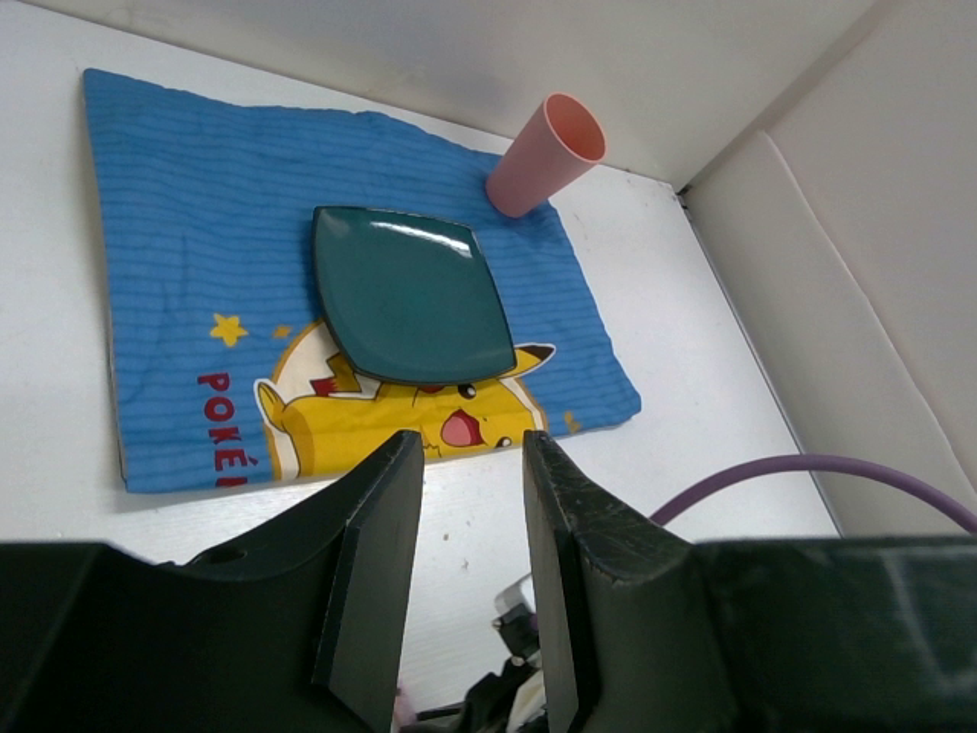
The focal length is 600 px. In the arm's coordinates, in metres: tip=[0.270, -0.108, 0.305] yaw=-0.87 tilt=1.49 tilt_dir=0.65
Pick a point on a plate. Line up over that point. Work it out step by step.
Plate: at (415, 316)
Spot straight below the gripper: (237, 636)
Error right in the image: about 0.089 m
Error up in the image: about 0.268 m
Image right, in the arm's axes = (cos(yaw), sin(yaw)) = (cos(-0.87), sin(-0.87)) = (0.645, -0.764)
Image up, in the arm's axes = (-sin(yaw), cos(yaw)) = (0.764, 0.645)
Move = error right * image right + error up * image up = 0.089 * (0.645, -0.764) + 0.268 * (0.764, 0.645) = (0.262, 0.105) m
Goal = tip + move = (0.270, -0.108) + (0.262, 0.105) = (0.532, -0.003) m
Distance to move = sqrt(0.262^2 + 0.105^2) = 0.282 m
Lined up before the move (within 0.02 m)? 0.282 >= 0.02, so no
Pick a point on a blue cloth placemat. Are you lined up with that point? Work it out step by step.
Blue cloth placemat: at (229, 365)
Spot straight below the gripper: (237, 636)
Error right in the image: about -0.046 m
Error up in the image: about 0.179 m
Image right, in the arm's axes = (cos(yaw), sin(yaw)) = (cos(-0.87), sin(-0.87)) = (0.645, -0.764)
Image up, in the arm's axes = (-sin(yaw), cos(yaw)) = (0.764, 0.645)
Move = error right * image right + error up * image up = -0.046 * (0.645, -0.764) + 0.179 * (0.764, 0.645) = (0.107, 0.151) m
Goal = tip + move = (0.270, -0.108) + (0.107, 0.151) = (0.377, 0.043) m
Distance to move = sqrt(0.107^2 + 0.151^2) = 0.185 m
Lined up (within 0.02 m)? 0.185 >= 0.02, so no
